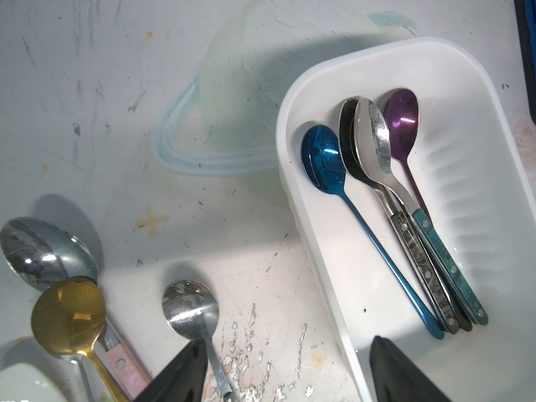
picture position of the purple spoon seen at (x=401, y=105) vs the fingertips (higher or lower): higher
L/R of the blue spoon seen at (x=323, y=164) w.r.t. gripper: right
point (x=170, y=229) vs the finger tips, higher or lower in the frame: higher
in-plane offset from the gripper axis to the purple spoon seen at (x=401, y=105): right 94 mm, up 75 mm
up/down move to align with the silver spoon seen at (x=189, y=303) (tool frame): down 36 mm
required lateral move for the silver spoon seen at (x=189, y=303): left
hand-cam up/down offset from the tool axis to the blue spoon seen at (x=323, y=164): up 37 mm
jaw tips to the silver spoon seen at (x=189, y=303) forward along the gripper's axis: 49 mm
